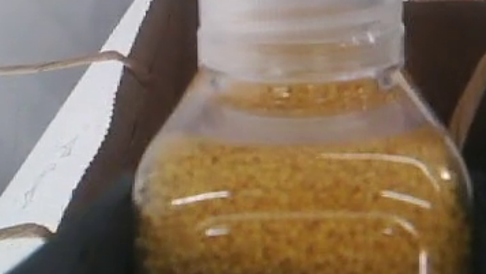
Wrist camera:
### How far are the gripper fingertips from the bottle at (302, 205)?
Around 1.3 inches

